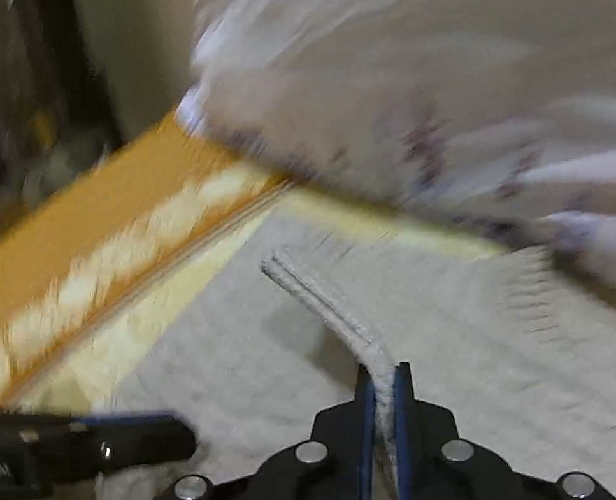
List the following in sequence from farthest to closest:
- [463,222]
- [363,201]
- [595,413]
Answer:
[363,201]
[463,222]
[595,413]

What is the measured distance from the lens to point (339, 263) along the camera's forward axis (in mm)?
222

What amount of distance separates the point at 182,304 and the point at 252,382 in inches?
3.33

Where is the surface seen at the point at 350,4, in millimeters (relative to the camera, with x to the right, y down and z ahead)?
(16, -129, 177)

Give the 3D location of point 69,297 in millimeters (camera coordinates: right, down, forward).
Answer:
(-185, 31, 259)

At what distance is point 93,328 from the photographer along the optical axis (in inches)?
9.09

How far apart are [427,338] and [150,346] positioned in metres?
0.154

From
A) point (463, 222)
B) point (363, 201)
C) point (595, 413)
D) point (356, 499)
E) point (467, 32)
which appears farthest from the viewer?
point (363, 201)

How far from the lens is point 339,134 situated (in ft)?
0.798

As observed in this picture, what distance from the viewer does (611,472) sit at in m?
0.105

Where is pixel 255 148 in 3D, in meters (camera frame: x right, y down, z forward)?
(-0.049, -0.091, 0.343)

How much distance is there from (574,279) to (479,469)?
0.166 meters

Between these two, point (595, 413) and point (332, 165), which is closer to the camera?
point (595, 413)

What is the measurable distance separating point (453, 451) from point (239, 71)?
0.281 meters

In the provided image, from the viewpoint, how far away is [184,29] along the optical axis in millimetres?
608

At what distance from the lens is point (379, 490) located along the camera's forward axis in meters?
0.128

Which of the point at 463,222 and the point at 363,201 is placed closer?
the point at 463,222

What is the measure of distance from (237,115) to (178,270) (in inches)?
5.44

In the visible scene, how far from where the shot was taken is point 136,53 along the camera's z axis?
0.725 m

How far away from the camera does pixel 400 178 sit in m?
0.240

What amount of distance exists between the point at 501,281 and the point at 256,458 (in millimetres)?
147

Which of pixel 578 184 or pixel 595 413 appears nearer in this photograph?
pixel 595 413

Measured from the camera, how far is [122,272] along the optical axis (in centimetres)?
26.7
